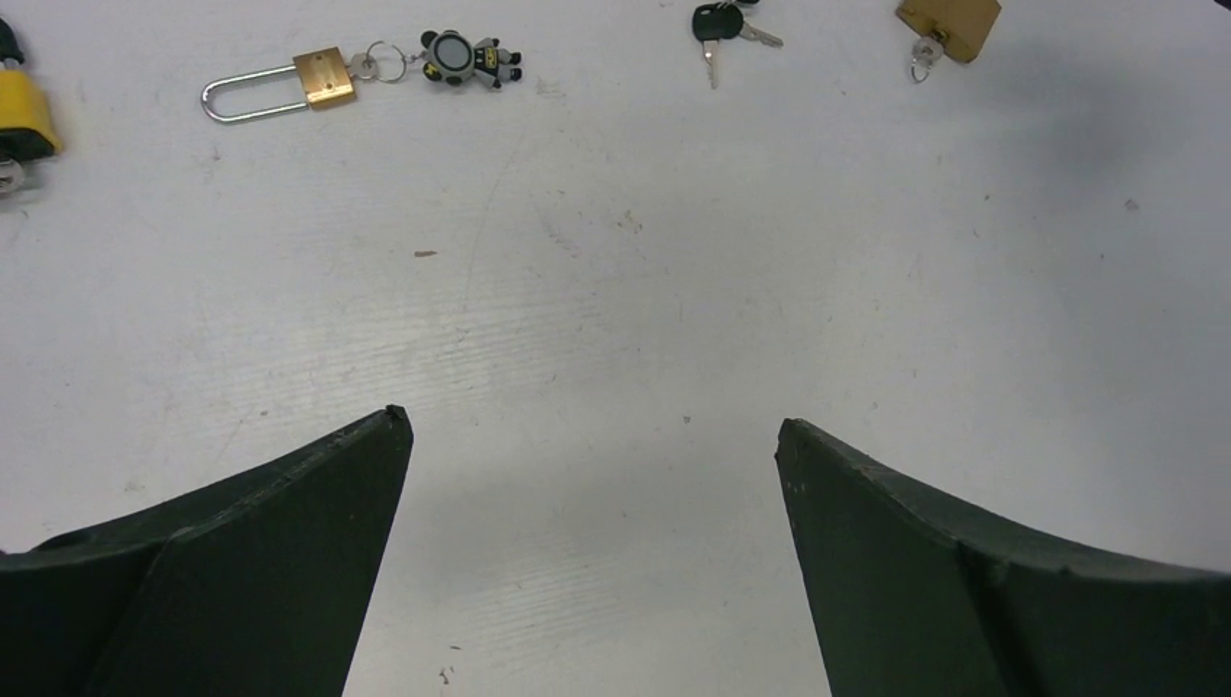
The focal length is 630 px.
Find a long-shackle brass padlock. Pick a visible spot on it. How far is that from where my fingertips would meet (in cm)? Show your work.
Where the fingertips would meet: pixel (590, 427), depth ≈ 14.9 cm
Long-shackle brass padlock: pixel (322, 71), depth ≈ 35.5 cm
Forward = object depth - fingertip depth = 35.5 - 14.9 = 20.6 cm
Right of the fingertips ≈ -16.0 cm
Down from the fingertips ≈ -17.9 cm
Distance = √(forward² + right² + down²) = √(20.6² + (-16.0)² + (-17.9)²) = 31.6 cm
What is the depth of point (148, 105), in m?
0.343
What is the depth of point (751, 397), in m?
0.400
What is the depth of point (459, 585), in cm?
35.2
